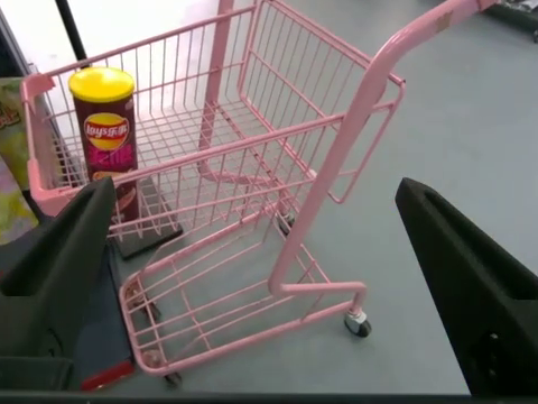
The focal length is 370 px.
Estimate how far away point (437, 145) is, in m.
1.574
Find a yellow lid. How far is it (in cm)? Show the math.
Position in the image: (99, 84)
Opposite edges: (68, 85), (133, 85)
Apparent size = 133 - 68 = 65 px
Physical size ≈ 6.9 cm
Distance from the camera = focal length · physical size / apparent size = 370 · 6.9 / 65 = 39.3 cm
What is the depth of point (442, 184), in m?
1.430
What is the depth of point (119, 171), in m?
0.472
